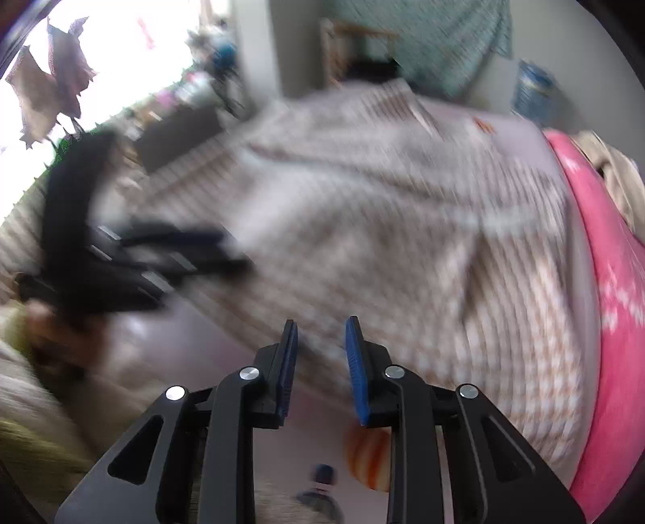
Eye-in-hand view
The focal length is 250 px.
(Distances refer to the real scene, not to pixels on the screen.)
1. What's the distance between pixel (270, 248) and pixel (416, 229)?
About 109 millimetres apart.
2. What distance separates pixel (416, 229) from the camera?
The camera is 172 millimetres from pixel (416, 229).
3. Find the distance between pixel (387, 166) and the camera.
Its depth is about 209 millimetres.
4. Please report the distance between the lens and pixel (270, 248).
Estimated at 180 millimetres.
